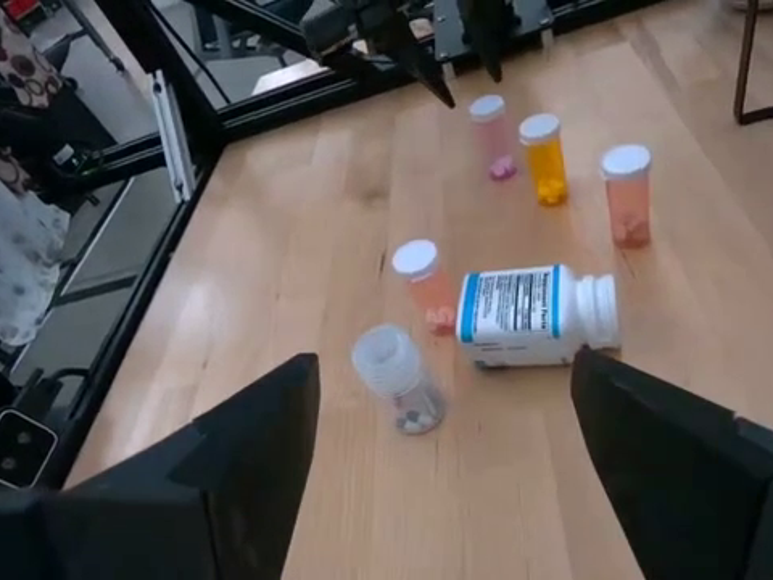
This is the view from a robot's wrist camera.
Which one is more distant from the lens: the pink bottle at <496, 144> or the white bottle at <535, 313>?
the pink bottle
Is the white bottle at <535, 313> small enough across to fit a 9 centimeters opening? Yes or no?
yes
length the white bottle at <535, 313> please
~8.1 centimeters
